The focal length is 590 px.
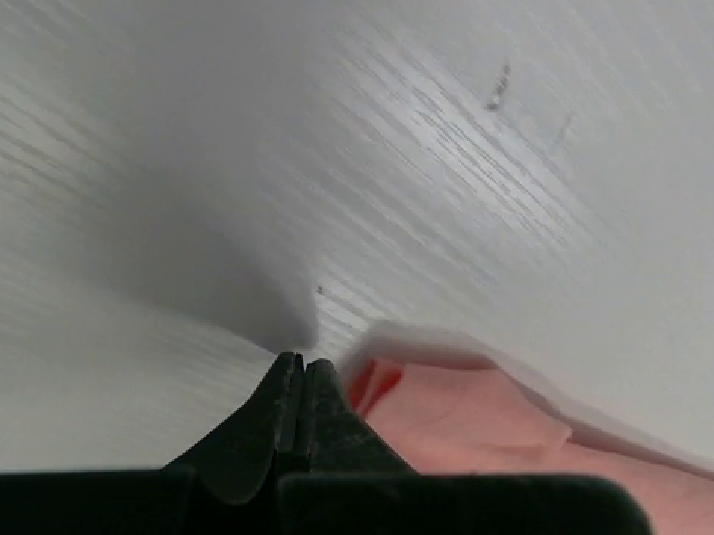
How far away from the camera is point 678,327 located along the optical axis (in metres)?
0.174

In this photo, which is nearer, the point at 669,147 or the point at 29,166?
the point at 29,166

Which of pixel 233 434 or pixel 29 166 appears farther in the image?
pixel 29 166

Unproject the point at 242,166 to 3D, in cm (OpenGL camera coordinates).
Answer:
(-2.3, 2.0, -12.1)

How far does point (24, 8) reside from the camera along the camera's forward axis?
97mm

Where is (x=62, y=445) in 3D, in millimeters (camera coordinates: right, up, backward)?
(-79, -48, -152)

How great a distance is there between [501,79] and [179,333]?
0.092 m

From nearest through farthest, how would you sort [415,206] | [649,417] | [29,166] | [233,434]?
[233,434] < [29,166] < [415,206] < [649,417]

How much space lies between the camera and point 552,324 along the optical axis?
0.164 m

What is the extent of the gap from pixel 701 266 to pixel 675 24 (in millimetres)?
69

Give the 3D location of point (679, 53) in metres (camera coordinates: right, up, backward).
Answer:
(0.068, 0.045, -0.128)

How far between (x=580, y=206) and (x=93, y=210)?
0.362ft

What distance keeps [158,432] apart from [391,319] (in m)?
0.071

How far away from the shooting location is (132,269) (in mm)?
129

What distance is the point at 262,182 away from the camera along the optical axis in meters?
0.124

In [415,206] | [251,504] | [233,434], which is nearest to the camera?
[251,504]

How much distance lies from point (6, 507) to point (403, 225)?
11.2cm

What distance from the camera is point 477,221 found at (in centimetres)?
14.0

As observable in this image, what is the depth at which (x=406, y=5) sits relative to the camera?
0.111 metres

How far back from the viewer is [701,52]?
0.129 metres

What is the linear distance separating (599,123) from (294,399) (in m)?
0.089

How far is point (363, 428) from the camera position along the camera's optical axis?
0.092 metres

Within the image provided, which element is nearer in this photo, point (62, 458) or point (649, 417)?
point (62, 458)
